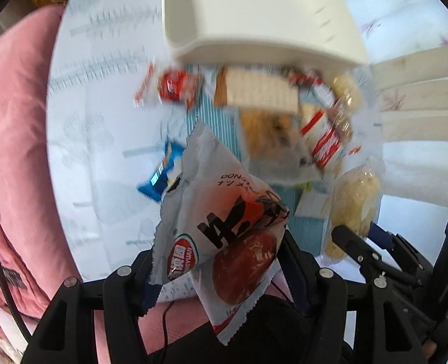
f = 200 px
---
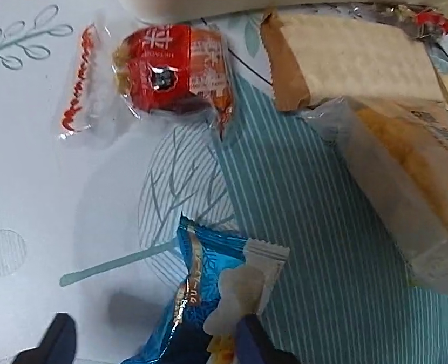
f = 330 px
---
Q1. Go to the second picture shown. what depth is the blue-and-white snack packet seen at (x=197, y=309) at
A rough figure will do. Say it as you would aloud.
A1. five inches

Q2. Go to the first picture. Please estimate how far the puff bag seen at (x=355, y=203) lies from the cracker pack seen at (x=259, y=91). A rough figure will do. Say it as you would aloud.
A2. eight inches

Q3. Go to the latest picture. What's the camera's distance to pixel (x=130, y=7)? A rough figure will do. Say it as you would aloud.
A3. six inches

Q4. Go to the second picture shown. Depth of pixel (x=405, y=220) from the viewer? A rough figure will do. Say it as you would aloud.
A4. five inches

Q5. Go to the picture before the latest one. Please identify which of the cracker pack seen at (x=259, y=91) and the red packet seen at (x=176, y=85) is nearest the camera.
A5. the red packet

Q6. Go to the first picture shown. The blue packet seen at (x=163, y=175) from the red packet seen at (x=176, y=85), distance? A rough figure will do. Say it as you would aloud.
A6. four inches

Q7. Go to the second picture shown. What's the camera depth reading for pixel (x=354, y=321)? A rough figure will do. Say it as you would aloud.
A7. six inches

